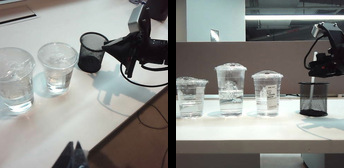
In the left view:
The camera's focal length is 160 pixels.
what's the gap in depth from pixel (145, 24) to pixel (41, 113) The gap is 8.7 cm.
Tell me how far it is between the holder seen at (92, 53) and pixel (62, 81). I'd say 13.2 cm.
What's the camera depth reading for the holder seen at (92, 53)? Its depth is about 46.8 cm.
